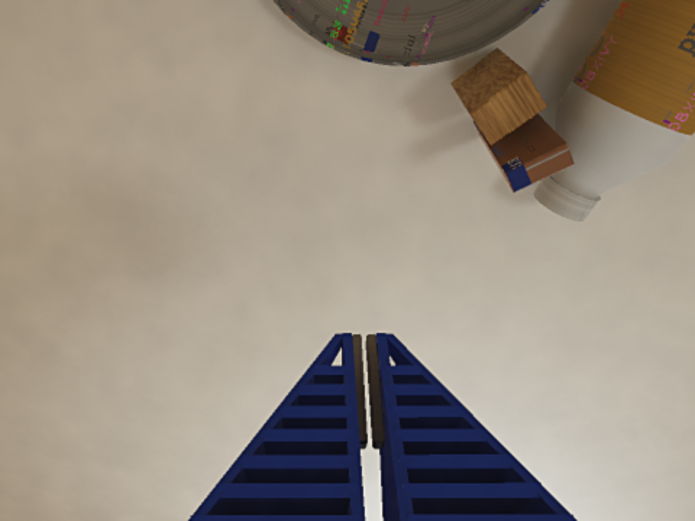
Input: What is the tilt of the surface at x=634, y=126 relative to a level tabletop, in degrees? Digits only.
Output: 19
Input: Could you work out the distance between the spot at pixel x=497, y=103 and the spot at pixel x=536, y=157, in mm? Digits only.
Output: 29
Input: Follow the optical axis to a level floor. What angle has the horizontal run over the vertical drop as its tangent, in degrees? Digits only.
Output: 35
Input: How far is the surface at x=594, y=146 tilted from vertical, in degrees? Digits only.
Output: 44
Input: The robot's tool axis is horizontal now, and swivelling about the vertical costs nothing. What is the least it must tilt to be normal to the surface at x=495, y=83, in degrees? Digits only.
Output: 0
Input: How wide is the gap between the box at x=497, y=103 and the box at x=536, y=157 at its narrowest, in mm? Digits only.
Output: 6
